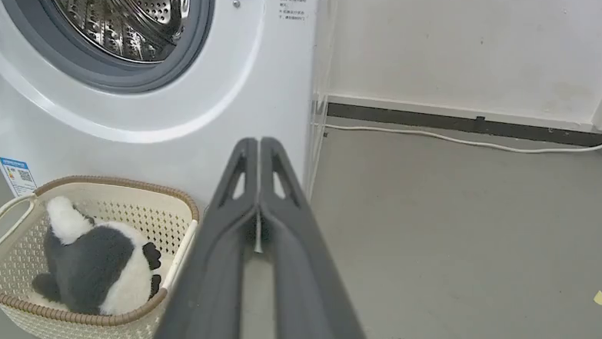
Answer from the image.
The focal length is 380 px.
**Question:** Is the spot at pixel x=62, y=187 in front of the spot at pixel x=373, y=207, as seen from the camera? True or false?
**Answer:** True.

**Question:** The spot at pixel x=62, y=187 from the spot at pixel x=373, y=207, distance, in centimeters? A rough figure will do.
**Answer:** Approx. 60 cm.

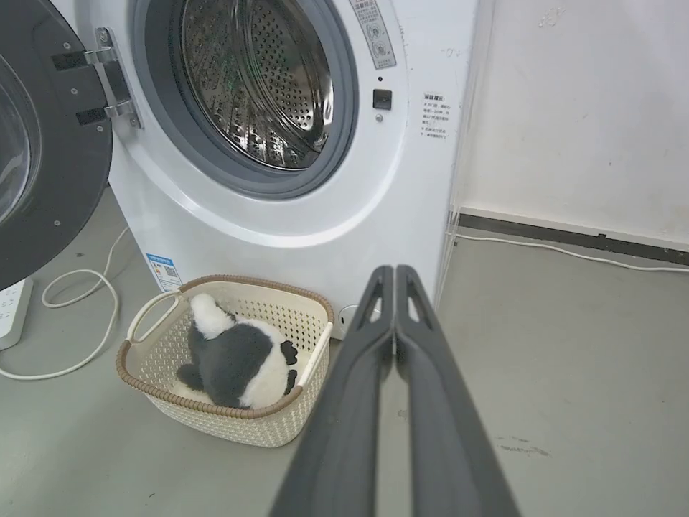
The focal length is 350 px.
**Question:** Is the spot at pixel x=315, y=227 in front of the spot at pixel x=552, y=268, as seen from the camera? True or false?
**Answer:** True.

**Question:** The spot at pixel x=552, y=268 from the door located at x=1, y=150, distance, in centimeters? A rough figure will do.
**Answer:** Approx. 107 cm.

